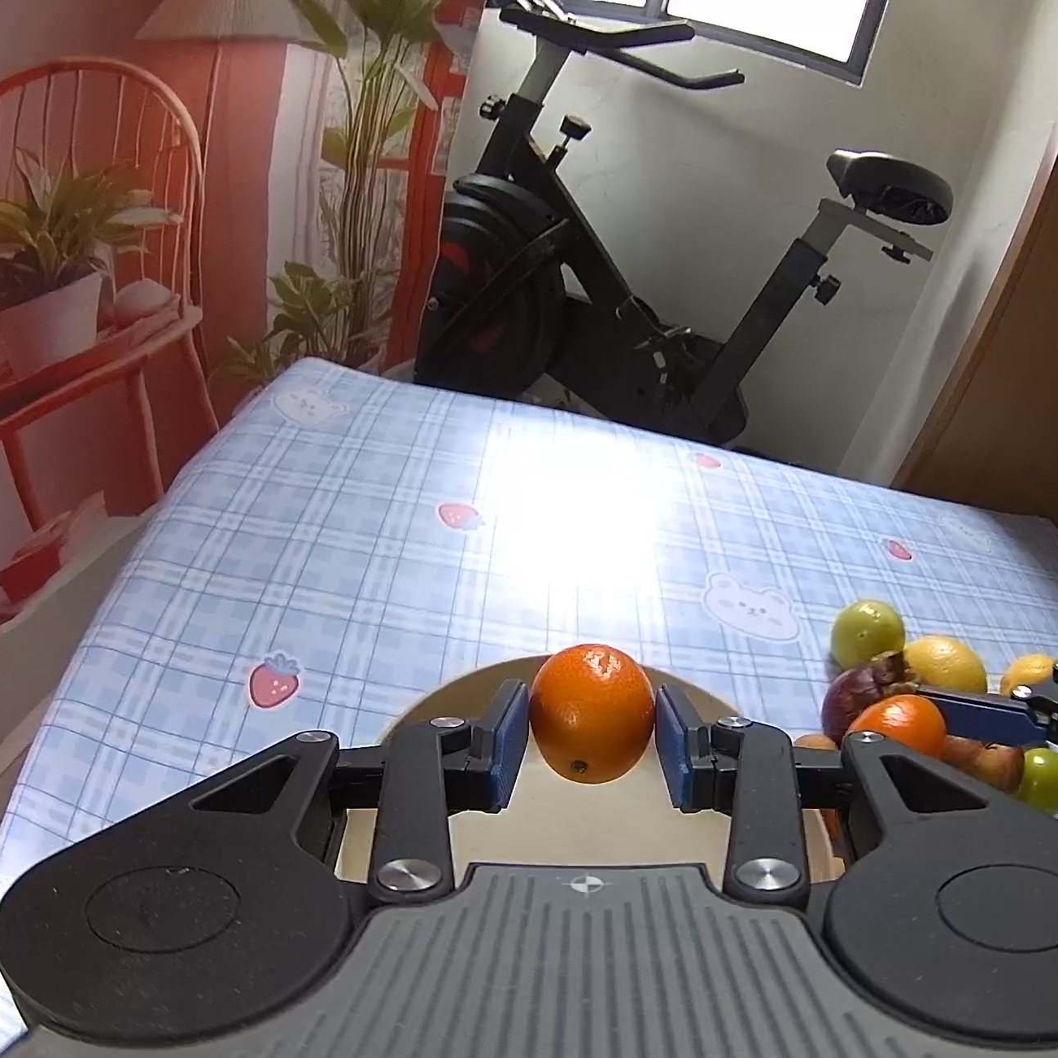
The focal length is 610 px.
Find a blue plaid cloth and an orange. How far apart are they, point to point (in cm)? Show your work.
Blue plaid cloth: at (367, 541), depth: about 33.4 cm
Orange: at (589, 699), depth: about 13.5 cm
Gap across the image: about 13.3 cm
Depth gap = 33.4 - 13.5 = 19.9 cm
Total distance = sqrt(gap across the image^2 + depth gap^2) = sqrt(13.3^2 + 19.9^2) = 23.9 cm
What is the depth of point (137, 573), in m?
0.271
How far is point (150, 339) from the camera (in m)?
0.557
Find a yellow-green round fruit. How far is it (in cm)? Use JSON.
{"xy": [865, 630], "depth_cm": 32.5}
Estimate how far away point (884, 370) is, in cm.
117.6
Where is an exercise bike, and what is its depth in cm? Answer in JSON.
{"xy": [503, 321], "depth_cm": 113.1}
